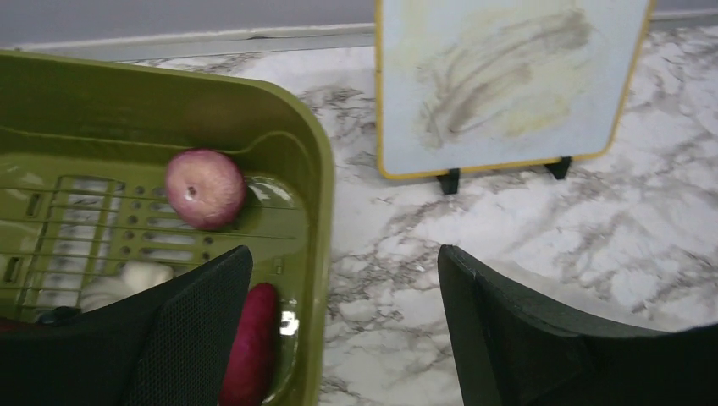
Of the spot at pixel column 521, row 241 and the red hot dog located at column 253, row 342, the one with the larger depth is the spot at pixel column 521, row 241.
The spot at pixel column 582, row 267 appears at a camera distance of 434mm.
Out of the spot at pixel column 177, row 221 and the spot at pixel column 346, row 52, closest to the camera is the spot at pixel column 177, row 221.
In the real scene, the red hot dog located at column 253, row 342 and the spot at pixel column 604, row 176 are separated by 470mm, point to point.
